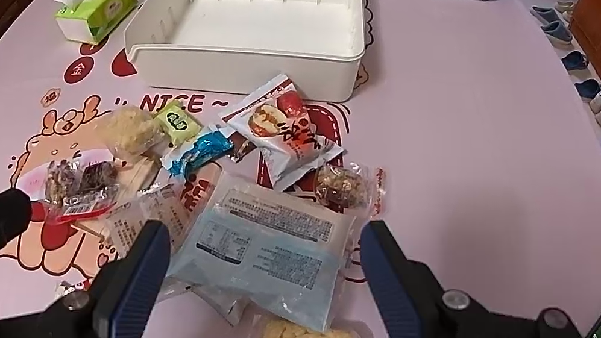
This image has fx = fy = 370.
At which pixel can you see a pale blue pack, and how far away, in millimetres? Answer: (270, 246), 316 millimeters
At which pixel can you see the red date packet, and how far away, in millimetres? Answer: (282, 131), 396 millimeters
Where in the image can you see the empty white bin? Answer: (252, 71)
